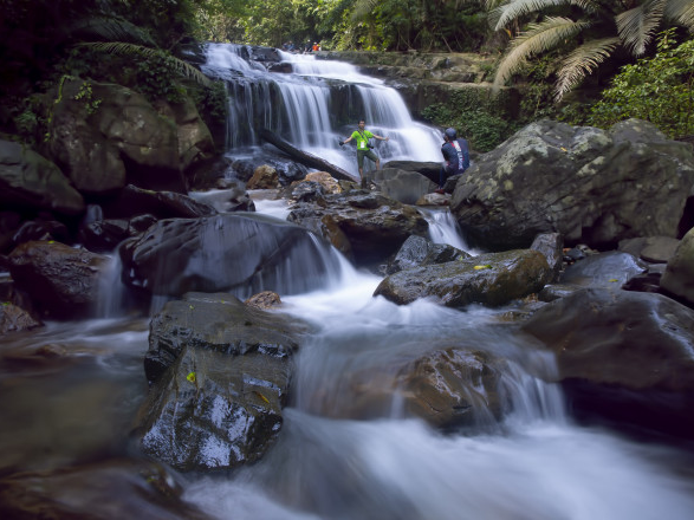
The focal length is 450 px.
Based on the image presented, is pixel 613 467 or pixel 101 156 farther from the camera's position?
pixel 101 156

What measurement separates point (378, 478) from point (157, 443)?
1.35 meters

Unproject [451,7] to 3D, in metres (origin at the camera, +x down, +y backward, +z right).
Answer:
(-10.35, -18.44, 4.27)

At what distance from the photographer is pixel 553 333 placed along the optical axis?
3.56 metres

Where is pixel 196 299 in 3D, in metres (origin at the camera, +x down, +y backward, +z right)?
(0.36, -4.15, -1.38)

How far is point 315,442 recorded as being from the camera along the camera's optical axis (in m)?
3.00

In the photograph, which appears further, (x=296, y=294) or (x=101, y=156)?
(x=101, y=156)

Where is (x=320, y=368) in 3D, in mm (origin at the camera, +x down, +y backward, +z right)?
(903, -3761, -216)

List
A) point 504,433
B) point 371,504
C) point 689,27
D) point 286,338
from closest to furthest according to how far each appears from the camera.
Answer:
point 371,504 < point 504,433 < point 286,338 < point 689,27

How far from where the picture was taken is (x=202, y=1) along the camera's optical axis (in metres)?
11.2

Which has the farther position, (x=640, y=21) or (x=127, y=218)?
(x=640, y=21)

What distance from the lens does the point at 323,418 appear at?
3249mm

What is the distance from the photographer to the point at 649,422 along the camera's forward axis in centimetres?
300

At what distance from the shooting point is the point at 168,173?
25.0ft

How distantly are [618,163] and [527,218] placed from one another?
153 centimetres

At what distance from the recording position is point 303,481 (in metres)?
2.70

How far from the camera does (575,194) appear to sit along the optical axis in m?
6.53

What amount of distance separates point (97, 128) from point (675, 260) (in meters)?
7.56

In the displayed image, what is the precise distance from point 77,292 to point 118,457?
3.16 metres

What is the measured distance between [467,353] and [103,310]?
4171mm

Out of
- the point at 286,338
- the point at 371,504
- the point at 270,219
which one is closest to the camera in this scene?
the point at 371,504

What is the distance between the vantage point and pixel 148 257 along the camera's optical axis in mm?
5199

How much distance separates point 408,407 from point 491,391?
613mm
